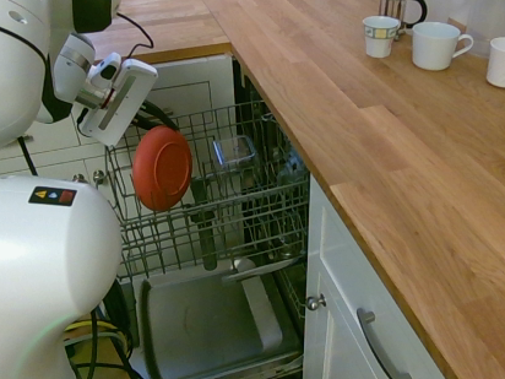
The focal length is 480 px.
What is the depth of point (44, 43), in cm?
70.8
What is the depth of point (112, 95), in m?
1.01
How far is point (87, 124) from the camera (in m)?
1.02
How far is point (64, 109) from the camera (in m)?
0.86
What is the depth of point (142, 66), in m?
1.00
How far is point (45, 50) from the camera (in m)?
0.72
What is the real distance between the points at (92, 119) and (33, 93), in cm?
23.9
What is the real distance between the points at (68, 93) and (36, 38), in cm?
18.6
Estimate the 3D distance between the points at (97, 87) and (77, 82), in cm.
8.9
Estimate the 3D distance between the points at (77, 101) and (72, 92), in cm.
10.9
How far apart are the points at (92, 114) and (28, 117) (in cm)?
17.2
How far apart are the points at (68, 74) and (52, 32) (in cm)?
16.2
